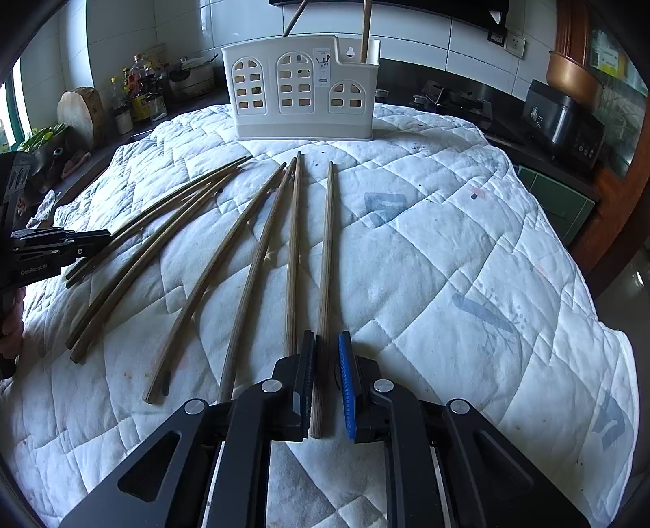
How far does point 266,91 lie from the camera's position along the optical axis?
240mm

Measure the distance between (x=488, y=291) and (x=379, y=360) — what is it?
9.4 cm

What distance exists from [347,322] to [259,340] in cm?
4.9

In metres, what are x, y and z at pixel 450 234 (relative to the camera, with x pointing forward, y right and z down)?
(0.179, 0.101, -0.034)

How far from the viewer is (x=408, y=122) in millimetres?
353

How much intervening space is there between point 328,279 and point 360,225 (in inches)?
2.27

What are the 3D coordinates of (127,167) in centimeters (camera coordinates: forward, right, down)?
(29.8, -33.4, -18.6)

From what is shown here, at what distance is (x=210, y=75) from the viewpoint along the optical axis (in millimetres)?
694

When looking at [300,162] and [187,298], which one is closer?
[187,298]

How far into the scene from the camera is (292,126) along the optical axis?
10.93 inches

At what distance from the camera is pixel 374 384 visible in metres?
0.079

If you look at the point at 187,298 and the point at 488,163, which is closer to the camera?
the point at 187,298

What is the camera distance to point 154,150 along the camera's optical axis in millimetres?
321

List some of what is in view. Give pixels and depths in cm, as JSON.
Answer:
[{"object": "white holder", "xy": [302, 87], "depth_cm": 23.4}]

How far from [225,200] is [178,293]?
101mm

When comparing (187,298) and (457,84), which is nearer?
(187,298)

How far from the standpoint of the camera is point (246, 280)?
5.89 inches

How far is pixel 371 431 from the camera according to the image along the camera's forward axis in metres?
0.065
